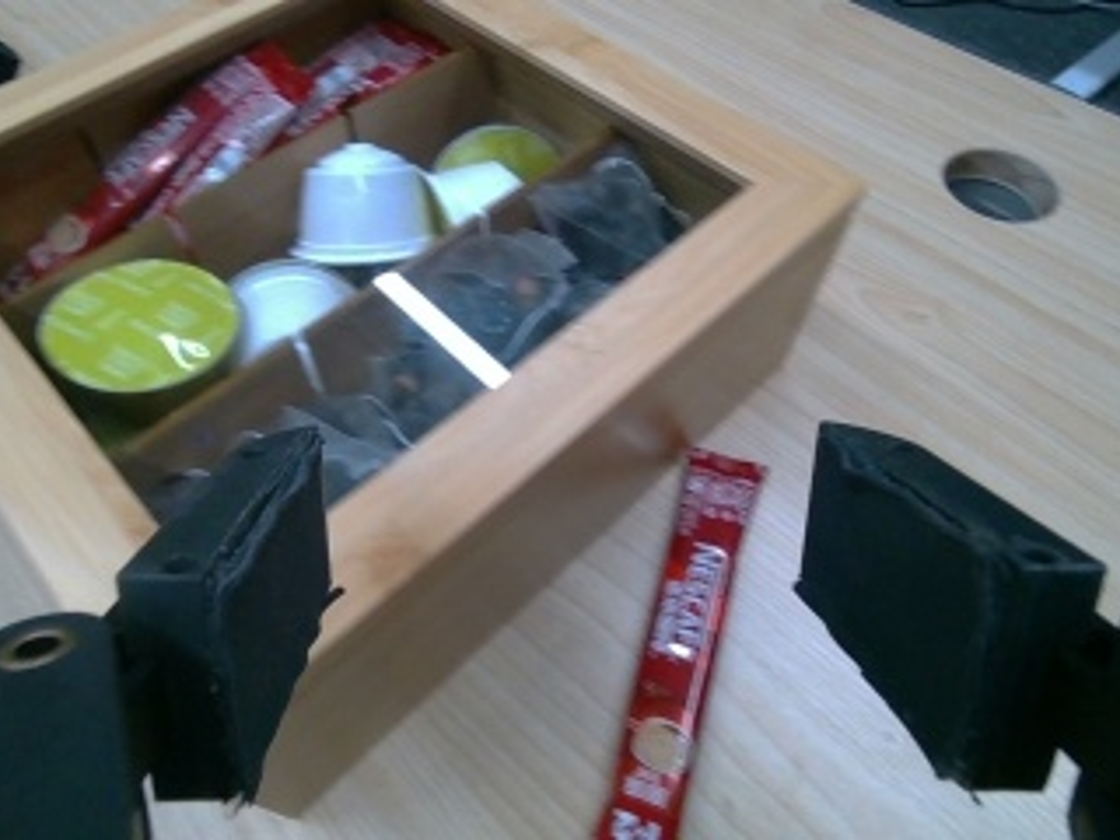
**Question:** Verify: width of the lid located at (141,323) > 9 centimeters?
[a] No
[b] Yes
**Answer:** a

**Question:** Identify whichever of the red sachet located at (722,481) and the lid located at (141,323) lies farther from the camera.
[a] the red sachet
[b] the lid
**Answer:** a

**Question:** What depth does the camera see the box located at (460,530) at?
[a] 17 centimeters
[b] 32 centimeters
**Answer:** a

